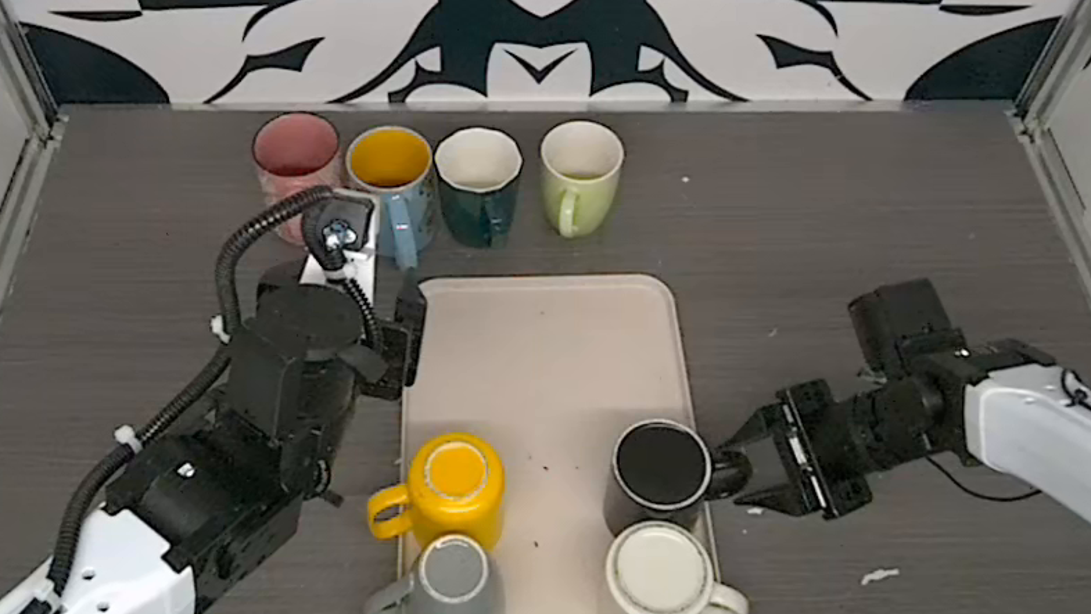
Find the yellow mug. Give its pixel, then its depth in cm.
(455, 485), 83.7 cm
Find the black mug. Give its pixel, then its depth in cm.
(666, 467), 84.8 cm
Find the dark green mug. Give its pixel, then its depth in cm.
(478, 203), 102.8 cm
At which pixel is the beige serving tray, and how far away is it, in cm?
(545, 372), 101.3 cm
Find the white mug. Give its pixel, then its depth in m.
(666, 585), 0.801 m
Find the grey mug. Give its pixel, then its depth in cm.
(445, 602), 77.2 cm
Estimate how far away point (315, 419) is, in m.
0.584
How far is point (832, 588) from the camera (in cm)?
88.0
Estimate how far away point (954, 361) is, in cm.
67.7
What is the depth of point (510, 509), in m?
0.934
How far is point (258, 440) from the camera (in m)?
0.569
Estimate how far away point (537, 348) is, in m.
1.019
